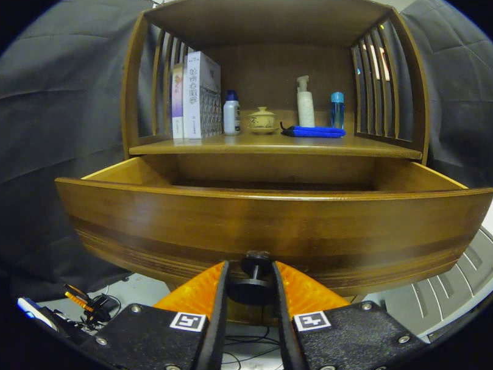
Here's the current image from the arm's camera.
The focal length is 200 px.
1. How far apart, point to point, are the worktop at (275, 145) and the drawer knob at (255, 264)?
~0.212m
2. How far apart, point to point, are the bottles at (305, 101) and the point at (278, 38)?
~0.280m
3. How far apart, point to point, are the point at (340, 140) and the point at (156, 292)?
~0.972m
